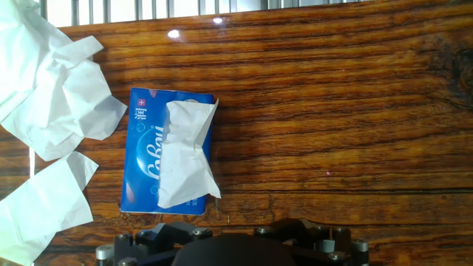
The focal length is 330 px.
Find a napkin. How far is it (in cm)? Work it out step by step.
Location: (186, 177)
Endpoints: (187, 101), (188, 200)
Size in the image = √((188 - 187)² + (200 - 101)²) = 99 px
Real size ≈ 10.9 cm
Distance = focal length × real size / size in the image = 330 × 10.9 / 99 = 36.3 cm
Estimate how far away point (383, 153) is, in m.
0.42
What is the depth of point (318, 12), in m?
0.42
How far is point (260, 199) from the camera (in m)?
0.42
